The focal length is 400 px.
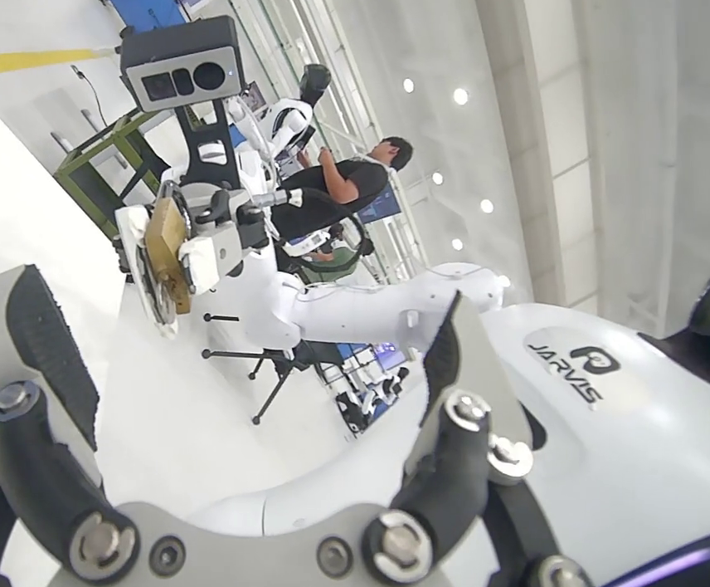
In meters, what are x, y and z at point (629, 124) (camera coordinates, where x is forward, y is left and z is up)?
(3.693, -2.285, 1.408)

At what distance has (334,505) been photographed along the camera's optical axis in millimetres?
396

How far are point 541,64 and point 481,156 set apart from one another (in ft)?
5.065

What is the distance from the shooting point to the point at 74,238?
54.0 cm

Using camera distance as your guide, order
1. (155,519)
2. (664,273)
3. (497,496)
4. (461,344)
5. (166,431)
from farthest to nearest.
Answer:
(664,273), (166,431), (461,344), (497,496), (155,519)

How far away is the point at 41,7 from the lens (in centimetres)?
248.8

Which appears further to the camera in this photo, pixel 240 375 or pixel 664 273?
pixel 664 273

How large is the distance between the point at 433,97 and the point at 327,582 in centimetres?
580.5

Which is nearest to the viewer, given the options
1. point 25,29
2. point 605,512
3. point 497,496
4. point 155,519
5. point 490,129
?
point 155,519

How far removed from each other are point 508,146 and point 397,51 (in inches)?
75.40

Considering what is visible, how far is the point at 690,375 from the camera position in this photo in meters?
0.370

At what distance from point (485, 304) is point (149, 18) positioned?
5967 mm

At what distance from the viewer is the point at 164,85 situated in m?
0.200

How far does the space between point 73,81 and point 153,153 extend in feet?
5.154

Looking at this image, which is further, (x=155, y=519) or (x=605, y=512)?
(x=605, y=512)

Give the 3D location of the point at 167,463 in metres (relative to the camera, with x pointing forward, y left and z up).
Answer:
(1.540, 0.767, -0.716)

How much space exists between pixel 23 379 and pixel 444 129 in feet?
19.391

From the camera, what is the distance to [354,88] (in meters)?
5.683

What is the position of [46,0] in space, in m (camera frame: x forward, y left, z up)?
(2.647, 2.517, 2.480)

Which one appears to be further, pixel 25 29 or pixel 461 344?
pixel 25 29

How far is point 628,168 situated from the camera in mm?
4020

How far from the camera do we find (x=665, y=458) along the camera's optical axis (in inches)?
12.40

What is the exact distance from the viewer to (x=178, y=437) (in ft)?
5.640
